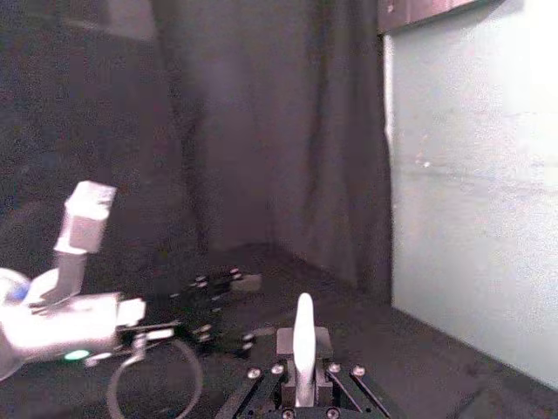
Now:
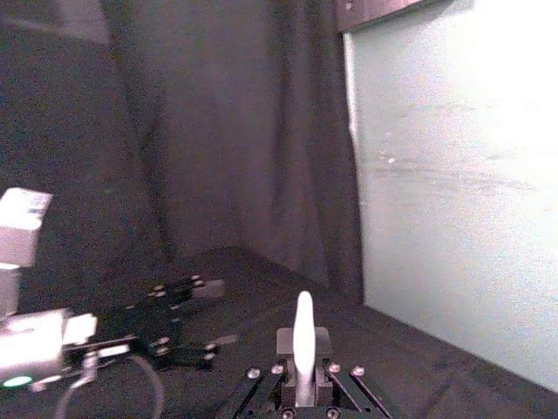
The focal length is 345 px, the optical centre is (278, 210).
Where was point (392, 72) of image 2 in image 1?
[433, 75]
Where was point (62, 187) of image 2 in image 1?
[111, 179]
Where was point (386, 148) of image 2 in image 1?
[422, 152]
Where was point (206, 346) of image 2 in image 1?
[244, 337]
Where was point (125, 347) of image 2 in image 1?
[171, 332]
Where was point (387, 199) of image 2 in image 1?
[420, 202]
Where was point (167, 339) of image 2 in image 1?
[209, 327]
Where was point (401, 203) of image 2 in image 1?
[435, 207]
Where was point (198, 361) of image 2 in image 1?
[236, 350]
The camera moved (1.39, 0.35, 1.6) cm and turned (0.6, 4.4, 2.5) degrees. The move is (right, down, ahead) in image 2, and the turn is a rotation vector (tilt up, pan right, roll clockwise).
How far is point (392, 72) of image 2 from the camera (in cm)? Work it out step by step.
In image 1: (433, 75)
Lens distortion: small
Corrected for the turn = (433, 75) rotated by (-0.6, -4.4, -2.5) degrees = (396, 77)
Parallax in y = 77 - 72 = 5 px, too small to triangulate
Depth ≈ 73.9 cm
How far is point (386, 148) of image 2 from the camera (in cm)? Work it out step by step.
In image 1: (422, 152)
Lens distortion: small
Corrected for the turn = (422, 152) rotated by (-0.6, -4.4, -2.5) degrees = (389, 152)
Parallax in y = 152 - 148 = 4 px, too small to triangulate
Depth ≈ 79.8 cm
